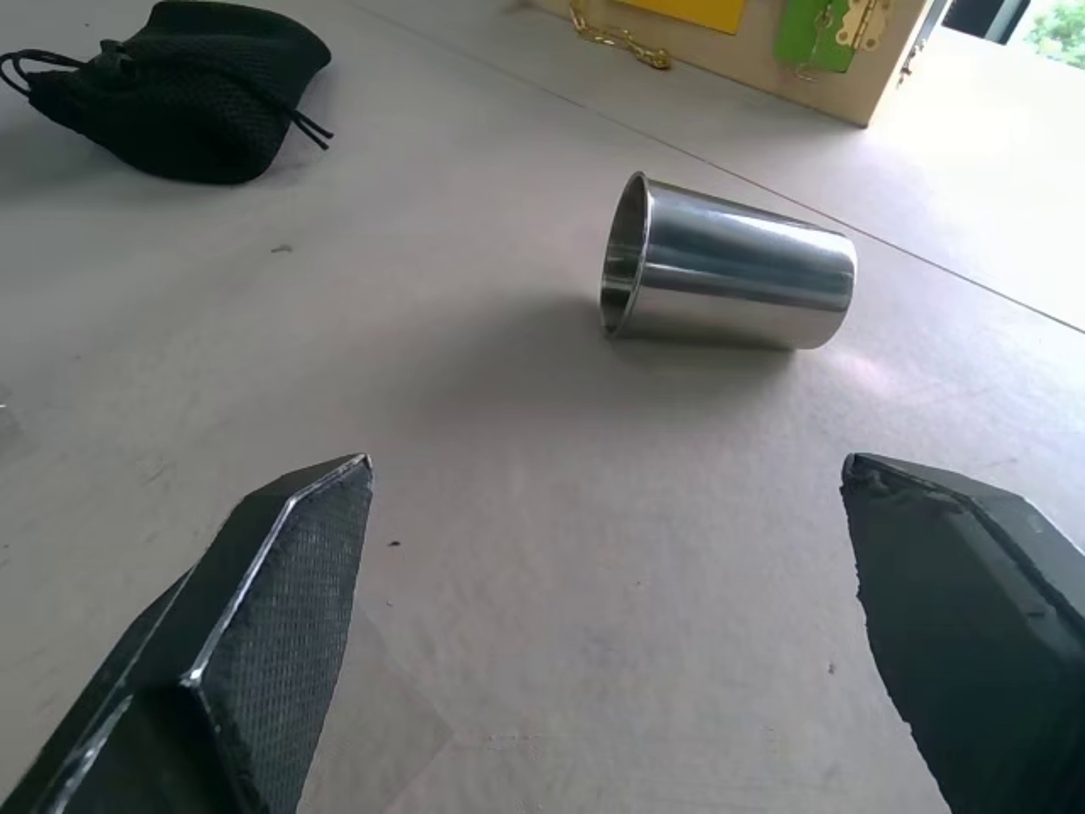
- If you average the pixel positions of the black drawstring pouch and the metal cup, is the result to the right or left of the black drawstring pouch? Return JSON.
- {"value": "right"}
- Which direction, right or left as seen by the camera, moves the metal cup horizontally farther from the black drawstring pouch? Return JSON.
- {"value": "right"}
- Suppose the image is rotated 180 degrees. Which of the metal cup or the black drawstring pouch would end up nearer the top edge? Return JSON.
- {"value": "the metal cup"}
